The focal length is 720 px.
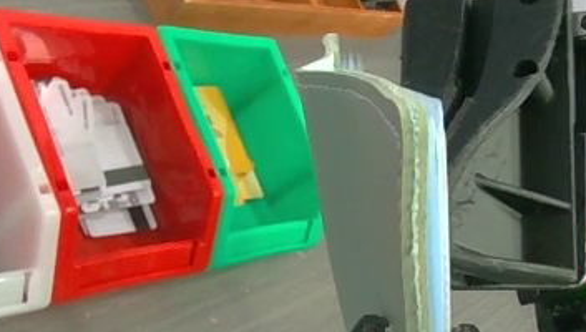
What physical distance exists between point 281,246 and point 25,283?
0.215 metres

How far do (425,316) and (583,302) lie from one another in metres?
0.236

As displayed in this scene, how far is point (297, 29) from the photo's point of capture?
80.7cm

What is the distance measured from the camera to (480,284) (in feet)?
0.627

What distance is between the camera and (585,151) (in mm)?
223

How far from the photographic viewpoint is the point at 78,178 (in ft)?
1.717

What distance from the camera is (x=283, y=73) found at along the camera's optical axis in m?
0.643

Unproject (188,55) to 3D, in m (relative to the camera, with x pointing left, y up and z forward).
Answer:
(0.079, 0.086, 0.608)

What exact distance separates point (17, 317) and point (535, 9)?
1.269 feet

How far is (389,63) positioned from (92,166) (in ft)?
1.581

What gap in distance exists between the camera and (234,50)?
62.8 centimetres

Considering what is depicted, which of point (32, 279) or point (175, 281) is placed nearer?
point (32, 279)

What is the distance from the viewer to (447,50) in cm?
23.1

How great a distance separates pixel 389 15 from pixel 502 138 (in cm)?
69.2

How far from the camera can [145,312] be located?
53.7 centimetres

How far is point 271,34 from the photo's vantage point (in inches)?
31.14

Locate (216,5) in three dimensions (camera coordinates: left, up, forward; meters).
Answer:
(0.064, 0.142, 0.688)

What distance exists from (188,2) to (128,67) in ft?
0.373

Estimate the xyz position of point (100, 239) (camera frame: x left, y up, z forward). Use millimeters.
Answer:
(133, -54, 539)
